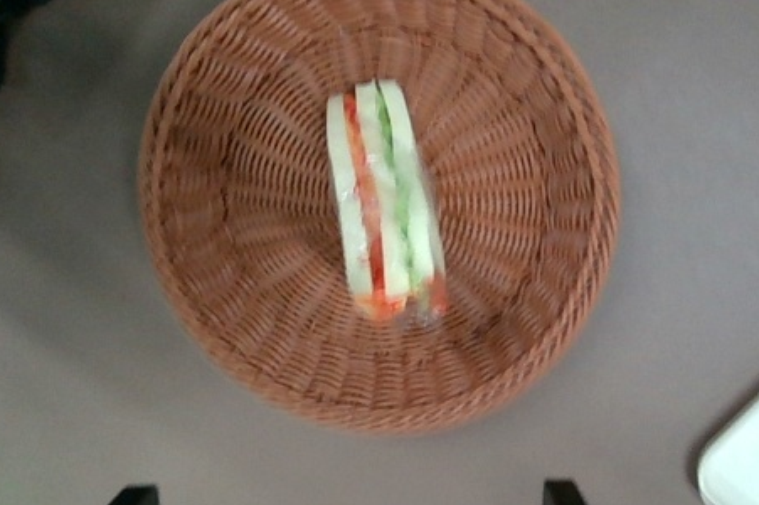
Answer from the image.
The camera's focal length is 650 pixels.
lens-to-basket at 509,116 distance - 0.42 m.
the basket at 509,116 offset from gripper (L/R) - Right by 0.06 m.
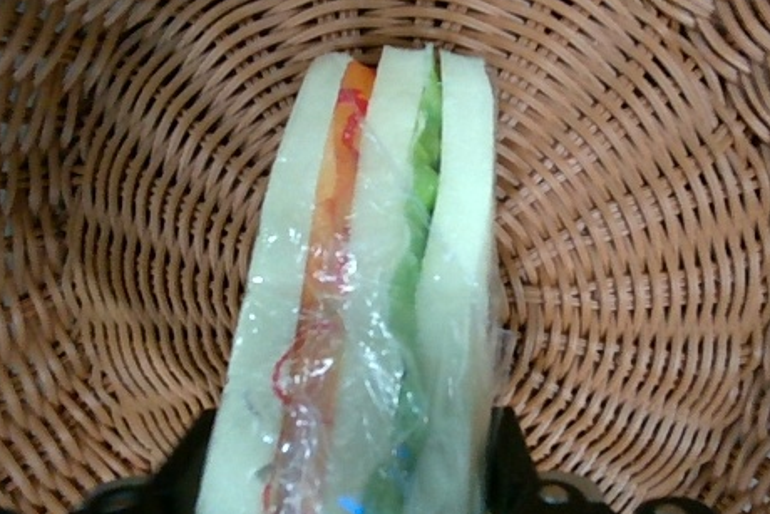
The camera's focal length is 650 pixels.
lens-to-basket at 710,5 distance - 0.16 m.
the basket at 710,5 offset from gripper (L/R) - Right by 0.08 m.
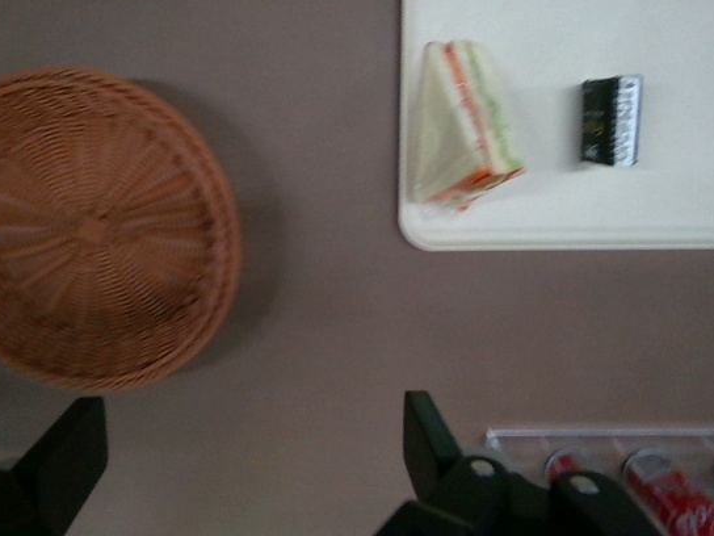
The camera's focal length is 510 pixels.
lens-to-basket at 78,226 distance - 0.49 m.
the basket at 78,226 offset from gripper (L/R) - Left by 0.23 m.
